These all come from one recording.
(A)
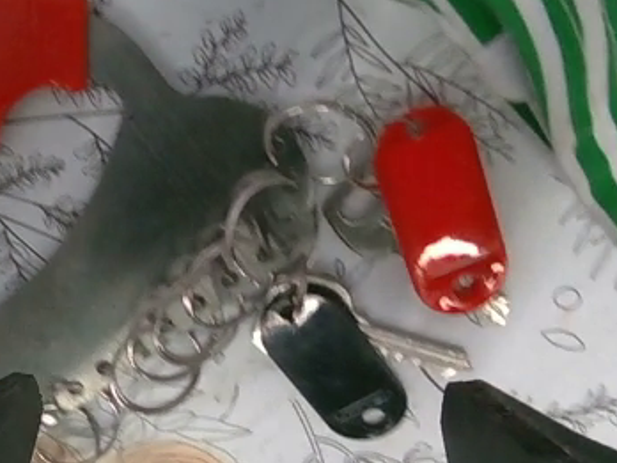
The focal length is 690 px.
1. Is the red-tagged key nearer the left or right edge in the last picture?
Right.
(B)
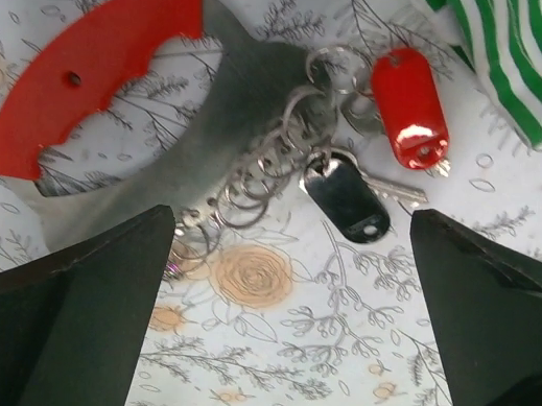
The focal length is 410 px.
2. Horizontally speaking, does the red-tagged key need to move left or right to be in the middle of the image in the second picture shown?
Left.
